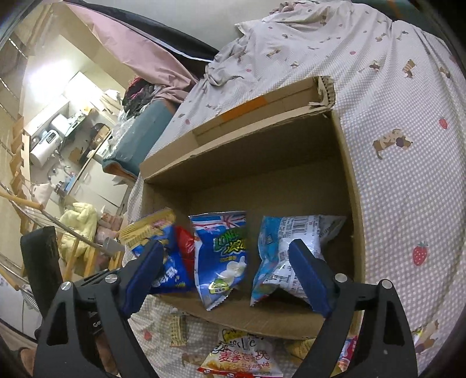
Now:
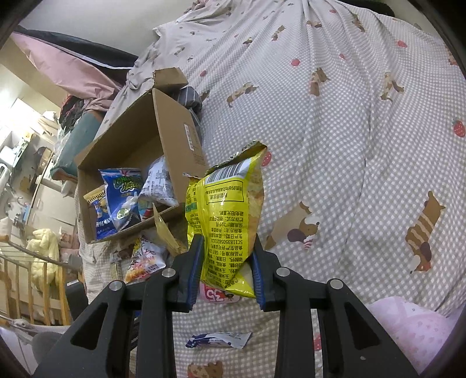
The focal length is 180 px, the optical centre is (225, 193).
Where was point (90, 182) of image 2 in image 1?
[159, 201]
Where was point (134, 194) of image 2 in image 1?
[240, 259]
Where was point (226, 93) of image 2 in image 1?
[370, 132]
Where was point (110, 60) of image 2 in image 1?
[187, 49]
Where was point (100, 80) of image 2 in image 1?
[174, 68]
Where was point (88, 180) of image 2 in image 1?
[157, 198]
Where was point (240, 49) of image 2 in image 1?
[368, 73]
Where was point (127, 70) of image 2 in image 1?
[206, 63]
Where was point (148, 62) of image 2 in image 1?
[233, 58]
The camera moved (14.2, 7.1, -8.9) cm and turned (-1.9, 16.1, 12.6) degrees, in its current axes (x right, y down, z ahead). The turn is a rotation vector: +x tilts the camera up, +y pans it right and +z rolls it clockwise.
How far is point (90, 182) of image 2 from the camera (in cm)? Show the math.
In image 1: (159, 201)
Lens distortion: too large to triangulate
Depth by eye ≈ 34.4 cm
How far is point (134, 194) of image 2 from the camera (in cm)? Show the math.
In image 1: (240, 259)
Lens distortion: too large to triangulate
Depth by eye ≈ 29.5 cm
